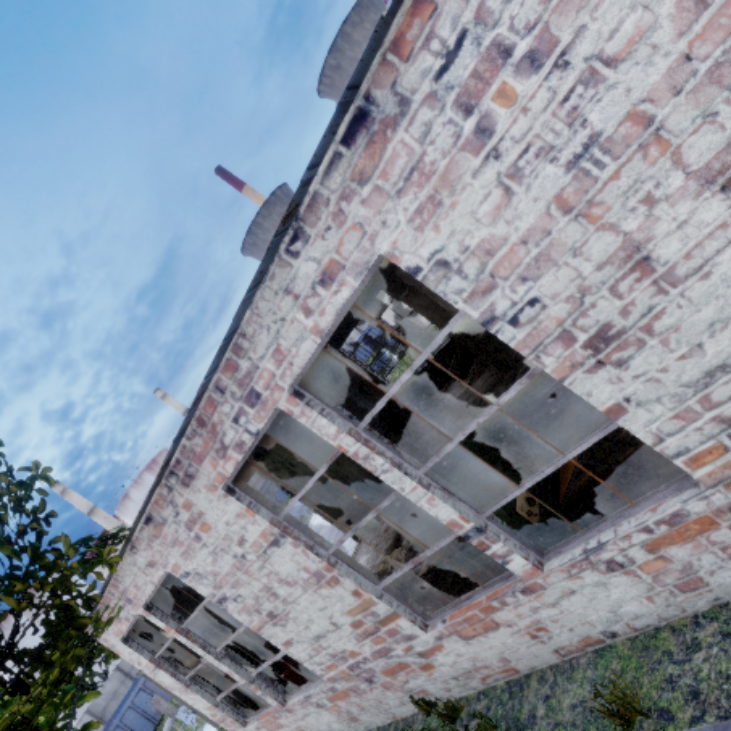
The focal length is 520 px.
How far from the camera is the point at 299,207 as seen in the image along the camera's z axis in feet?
13.5

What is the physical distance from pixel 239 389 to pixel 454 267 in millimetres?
2519

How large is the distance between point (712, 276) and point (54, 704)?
21.1ft

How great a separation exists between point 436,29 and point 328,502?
1428 cm

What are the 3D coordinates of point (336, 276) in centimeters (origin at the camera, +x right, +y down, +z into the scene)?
(-27, -72, 432)

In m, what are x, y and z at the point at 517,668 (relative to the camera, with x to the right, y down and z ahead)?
(1.79, 3.67, 6.22)

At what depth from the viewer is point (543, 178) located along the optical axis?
3584 millimetres

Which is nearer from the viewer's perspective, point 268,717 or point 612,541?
point 612,541

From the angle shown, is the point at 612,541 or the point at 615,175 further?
the point at 612,541

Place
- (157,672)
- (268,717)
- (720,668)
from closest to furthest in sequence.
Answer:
(720,668) < (268,717) < (157,672)

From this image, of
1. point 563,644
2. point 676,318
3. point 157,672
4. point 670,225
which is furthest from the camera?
point 157,672

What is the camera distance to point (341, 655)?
7.31 metres

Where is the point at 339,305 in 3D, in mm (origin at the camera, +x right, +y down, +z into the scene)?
(-247, -493, 4447)

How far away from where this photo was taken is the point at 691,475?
4331 millimetres

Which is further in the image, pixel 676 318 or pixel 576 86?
pixel 676 318

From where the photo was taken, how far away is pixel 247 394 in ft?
17.2

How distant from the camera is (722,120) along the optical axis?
10.6 ft

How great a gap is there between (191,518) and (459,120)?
5.68m

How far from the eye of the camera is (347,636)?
6997 mm

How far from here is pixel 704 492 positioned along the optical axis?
4.38 metres

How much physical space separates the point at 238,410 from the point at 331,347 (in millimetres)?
5074

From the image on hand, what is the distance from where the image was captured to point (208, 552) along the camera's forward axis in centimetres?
699

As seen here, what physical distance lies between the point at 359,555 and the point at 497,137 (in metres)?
13.1
